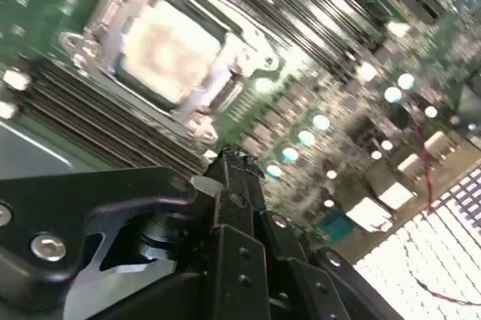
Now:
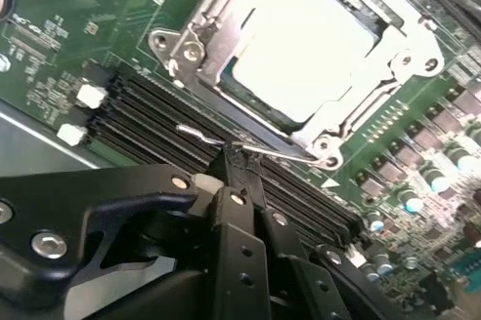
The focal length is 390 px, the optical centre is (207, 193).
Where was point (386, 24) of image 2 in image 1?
[227, 31]
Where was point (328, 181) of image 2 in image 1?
[208, 152]
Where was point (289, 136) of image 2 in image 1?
[170, 114]
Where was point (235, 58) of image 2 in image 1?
[123, 54]
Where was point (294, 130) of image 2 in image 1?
[172, 109]
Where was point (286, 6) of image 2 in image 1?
[153, 16]
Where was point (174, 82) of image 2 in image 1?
[81, 72]
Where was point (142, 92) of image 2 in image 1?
[58, 79]
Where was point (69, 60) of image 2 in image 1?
[3, 54]
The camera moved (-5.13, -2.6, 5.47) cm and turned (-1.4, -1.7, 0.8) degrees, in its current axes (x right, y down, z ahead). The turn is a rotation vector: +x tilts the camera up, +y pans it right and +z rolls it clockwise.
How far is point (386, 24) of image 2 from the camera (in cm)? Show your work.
Same point in image 1: (227, 31)
Lens distortion: small
Without the rotation = (227, 31) rotated by (1.4, 1.7, -0.8) degrees = (237, 19)
Shift in x = 237 - 386 = -149 px
Pixels from centre = 237 - 207 = 30 px
Depth = (focal length · move right - pixels from centre · move ahead) / shift = (390 · (-5.13) - 30 · 5.47) / (-149) = (-2000.7 - 164.1) / (-149) = -2164.8 / (-149) = 14.5 cm
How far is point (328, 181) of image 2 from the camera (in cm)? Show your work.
Same point in image 1: (208, 152)
Lens distortion: small
Without the rotation = (208, 152) rotated by (1.4, 1.7, -0.8) degrees = (219, 142)
Shift in x = 219 - 328 = -109 px
Pixels from centre = 219 - 207 = 12 px
Depth = (focal length · move right - pixels from centre · move ahead) / shift = (390 · (-5.13) - 12 · 5.47) / (-109) = (-2000.7 - 65.64) / (-109) = -2066.34 / (-109) = 19.0 cm
